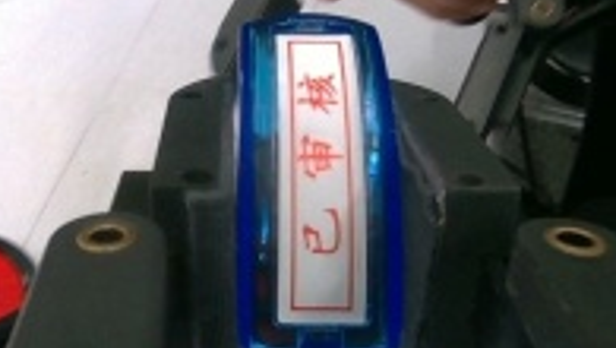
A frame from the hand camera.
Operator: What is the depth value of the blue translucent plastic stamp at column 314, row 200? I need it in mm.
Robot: Approx. 81 mm
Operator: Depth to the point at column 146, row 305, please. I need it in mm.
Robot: Approx. 65 mm
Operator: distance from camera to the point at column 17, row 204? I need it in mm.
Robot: Approx. 290 mm
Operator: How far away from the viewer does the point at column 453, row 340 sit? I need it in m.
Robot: Approx. 0.085 m
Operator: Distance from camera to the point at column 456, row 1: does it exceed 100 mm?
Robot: Yes
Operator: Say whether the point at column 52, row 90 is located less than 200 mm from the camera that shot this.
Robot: No
